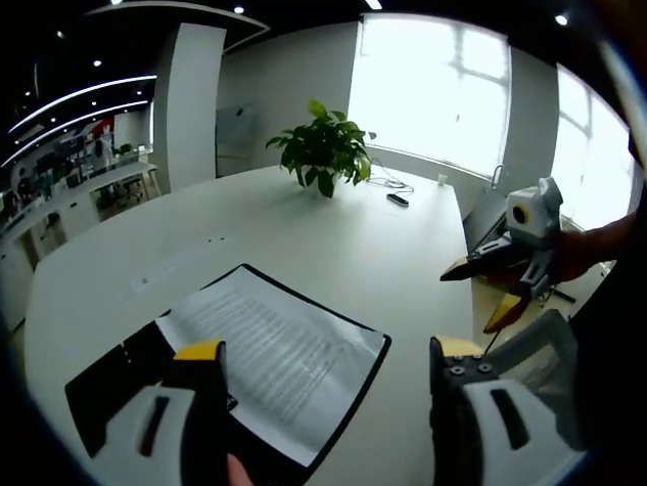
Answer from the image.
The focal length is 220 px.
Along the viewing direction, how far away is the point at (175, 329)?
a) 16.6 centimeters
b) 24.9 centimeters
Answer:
b)
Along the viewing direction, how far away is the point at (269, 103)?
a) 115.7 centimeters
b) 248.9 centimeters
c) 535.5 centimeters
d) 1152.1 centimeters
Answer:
b)
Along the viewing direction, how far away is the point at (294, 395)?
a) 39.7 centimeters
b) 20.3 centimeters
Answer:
b)
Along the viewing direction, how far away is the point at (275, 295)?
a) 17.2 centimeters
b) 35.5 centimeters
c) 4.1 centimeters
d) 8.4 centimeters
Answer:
b)
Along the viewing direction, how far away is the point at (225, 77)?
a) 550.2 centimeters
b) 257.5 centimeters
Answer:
b)
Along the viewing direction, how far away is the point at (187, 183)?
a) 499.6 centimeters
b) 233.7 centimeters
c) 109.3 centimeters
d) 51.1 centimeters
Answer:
b)
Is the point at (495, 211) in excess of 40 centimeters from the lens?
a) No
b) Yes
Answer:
b)
